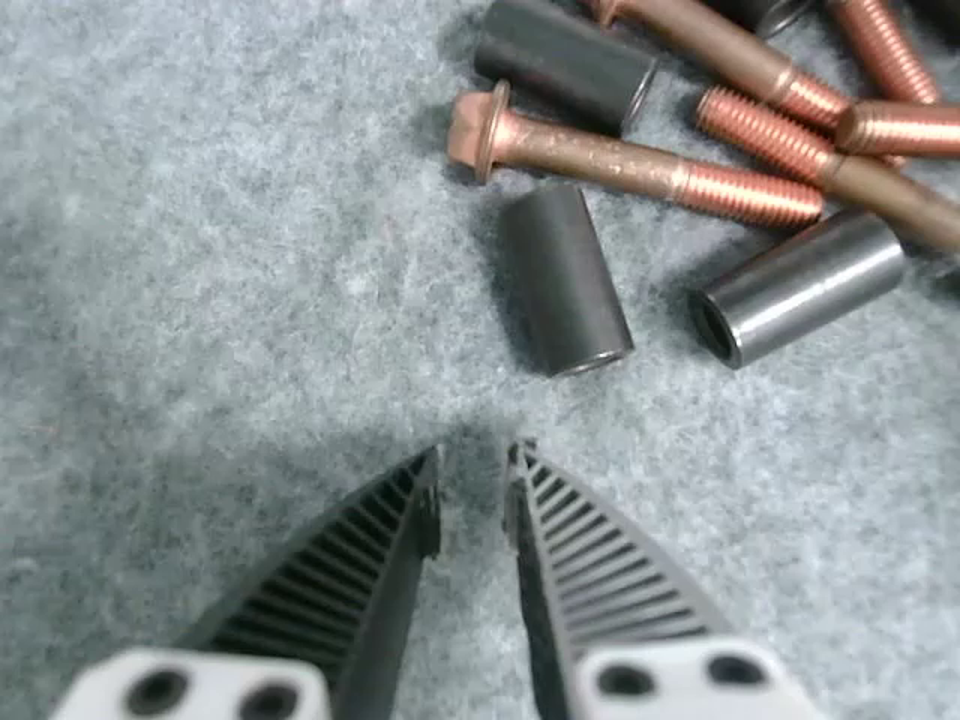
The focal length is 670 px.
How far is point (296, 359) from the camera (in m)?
0.137
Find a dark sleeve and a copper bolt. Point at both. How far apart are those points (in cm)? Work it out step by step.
Dark sleeve: pixel (564, 276), depth ≈ 12.5 cm
Copper bolt: pixel (632, 161), depth ≈ 12.9 cm
Difference in the image plane ≈ 2.6 cm
Depth difference = 12.9 - 12.5 = 0.4 cm
Straight-line distance = sqrt(difference in the image plane^2 + depth difference^2) = sqrt(2.6^2 + 0.4^2) = 2.6 cm
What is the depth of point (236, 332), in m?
0.139
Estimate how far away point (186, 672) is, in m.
0.068
